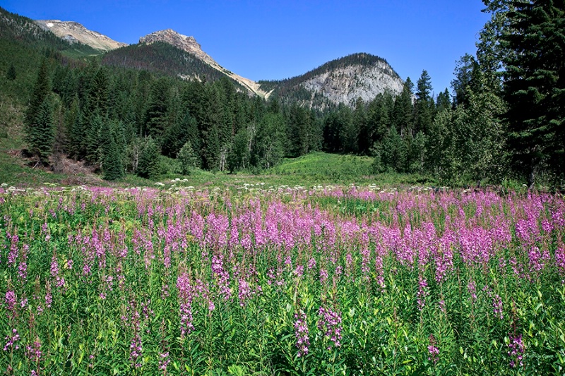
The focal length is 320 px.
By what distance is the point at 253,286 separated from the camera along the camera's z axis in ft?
13.3

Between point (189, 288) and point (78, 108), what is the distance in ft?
240

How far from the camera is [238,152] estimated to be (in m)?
65.2

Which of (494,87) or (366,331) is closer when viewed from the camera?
(366,331)

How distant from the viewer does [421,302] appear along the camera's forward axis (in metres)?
3.79

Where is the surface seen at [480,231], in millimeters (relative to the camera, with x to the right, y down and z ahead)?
(3443, 761, 5551)

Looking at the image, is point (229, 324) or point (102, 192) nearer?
point (229, 324)

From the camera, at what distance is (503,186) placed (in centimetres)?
1556

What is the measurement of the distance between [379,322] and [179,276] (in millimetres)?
2141

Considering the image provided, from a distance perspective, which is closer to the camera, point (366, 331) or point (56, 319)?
point (366, 331)

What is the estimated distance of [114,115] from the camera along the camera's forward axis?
244 feet

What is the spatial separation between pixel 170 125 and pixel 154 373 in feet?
266

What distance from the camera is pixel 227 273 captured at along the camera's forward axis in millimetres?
3611

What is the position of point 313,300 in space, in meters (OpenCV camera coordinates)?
(0.38, 1.37, 3.89)

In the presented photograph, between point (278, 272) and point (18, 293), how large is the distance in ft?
12.1

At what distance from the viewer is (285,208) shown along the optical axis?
10383 mm

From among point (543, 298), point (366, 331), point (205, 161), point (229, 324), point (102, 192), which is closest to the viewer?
point (366, 331)

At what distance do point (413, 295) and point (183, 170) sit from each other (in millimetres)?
51546

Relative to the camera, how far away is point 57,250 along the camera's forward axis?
627 cm

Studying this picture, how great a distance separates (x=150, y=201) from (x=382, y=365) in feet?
35.3

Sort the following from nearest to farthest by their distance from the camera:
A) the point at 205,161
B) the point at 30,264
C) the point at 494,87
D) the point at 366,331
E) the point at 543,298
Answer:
the point at 366,331 → the point at 543,298 → the point at 30,264 → the point at 494,87 → the point at 205,161

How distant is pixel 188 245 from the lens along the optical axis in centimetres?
653

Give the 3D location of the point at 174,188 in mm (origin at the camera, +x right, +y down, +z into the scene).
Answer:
(-6496, 0, 19266)
